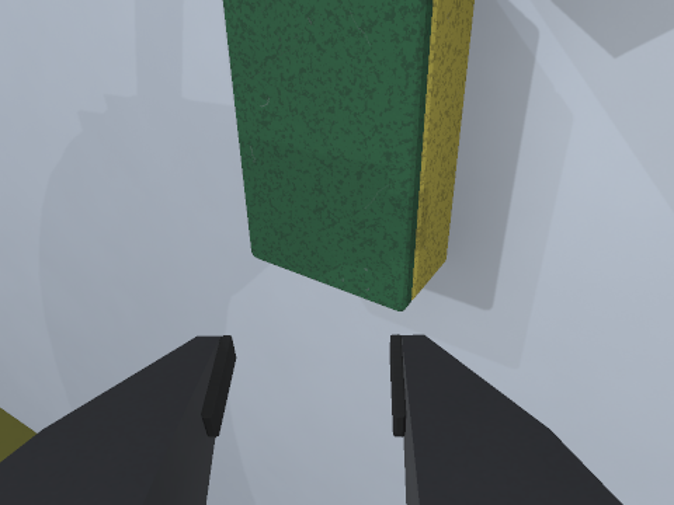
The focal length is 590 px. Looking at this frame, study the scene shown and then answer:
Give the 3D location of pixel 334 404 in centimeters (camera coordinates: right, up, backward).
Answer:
(-0.1, -7.9, -30.9)

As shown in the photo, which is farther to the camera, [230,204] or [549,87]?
[230,204]

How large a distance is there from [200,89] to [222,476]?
29.1 cm

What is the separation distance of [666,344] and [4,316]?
50.1 cm

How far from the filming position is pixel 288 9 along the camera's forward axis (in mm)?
165

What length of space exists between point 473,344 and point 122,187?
0.658 feet

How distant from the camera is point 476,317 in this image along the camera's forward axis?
0.229 metres

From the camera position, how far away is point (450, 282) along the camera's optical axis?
228 mm

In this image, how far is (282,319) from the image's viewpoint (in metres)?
0.297

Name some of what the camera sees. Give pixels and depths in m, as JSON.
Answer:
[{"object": "sponge", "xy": [350, 136], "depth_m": 0.175}]

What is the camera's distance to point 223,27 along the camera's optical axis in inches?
8.97

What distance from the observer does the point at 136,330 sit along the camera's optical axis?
389 millimetres

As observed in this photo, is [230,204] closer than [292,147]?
No

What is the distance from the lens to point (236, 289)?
30.7 cm

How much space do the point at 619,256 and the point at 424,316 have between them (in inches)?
3.27

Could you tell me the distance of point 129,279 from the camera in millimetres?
362

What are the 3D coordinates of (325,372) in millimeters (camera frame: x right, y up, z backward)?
(-6, -61, -300)
